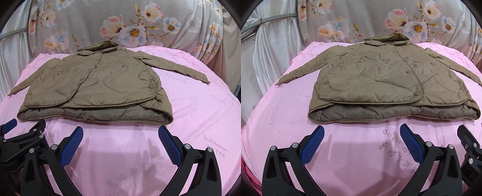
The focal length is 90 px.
[request] What's the depth to the grey floral-print drape at <361, 19>?
1: 8.9 inches 2: 6.0 inches 3: 13.0 inches 4: 19.2 inches
[reply] 4
[request] What's the depth to the olive-brown quilted snap-button jacket at <376, 78>?
1: 1.0 inches 2: 2.1 inches 3: 4.1 inches 4: 8.3 inches
[reply] 4
[request] What's the depth to the spot at pixel <348, 112>?
1: 1.3 inches 2: 0.6 inches 3: 5.9 inches 4: 2.8 inches
[reply] 3
[request] What's the depth to the spot at pixel <409, 101>?
1: 7.9 inches 2: 5.1 inches
[reply] 2
[request] What's the depth to the spot at pixel <343, 28>?
1: 21.9 inches 2: 12.5 inches
[reply] 1
[request] What's the depth to the spot at pixel <398, 67>?
1: 9.0 inches 2: 4.5 inches
[reply] 1
[request] Tell me if the spot at pixel <345, 142> is farther away than the spot at pixel <391, 166>.
1: No 2: Yes
[reply] 2
